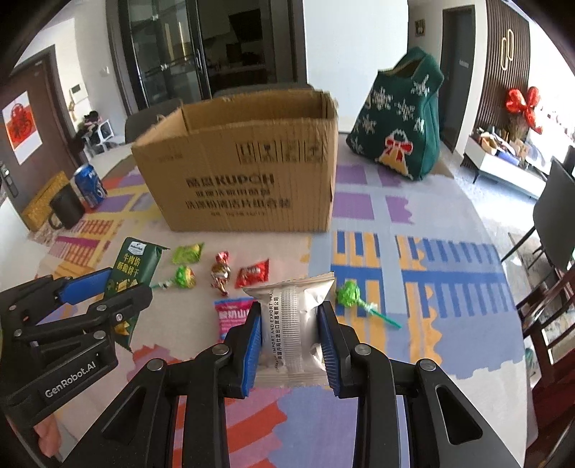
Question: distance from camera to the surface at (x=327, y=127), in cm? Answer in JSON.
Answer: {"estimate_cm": 16.9}

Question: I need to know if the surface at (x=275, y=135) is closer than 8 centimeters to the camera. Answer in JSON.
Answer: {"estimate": false}

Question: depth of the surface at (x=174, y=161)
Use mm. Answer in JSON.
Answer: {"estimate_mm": 202}

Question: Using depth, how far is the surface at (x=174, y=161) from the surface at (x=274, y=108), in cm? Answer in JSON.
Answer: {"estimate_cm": 16.8}

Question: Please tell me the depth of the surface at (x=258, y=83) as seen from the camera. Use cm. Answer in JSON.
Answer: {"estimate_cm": 255.7}

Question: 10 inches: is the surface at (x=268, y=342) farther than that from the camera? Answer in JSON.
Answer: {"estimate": false}

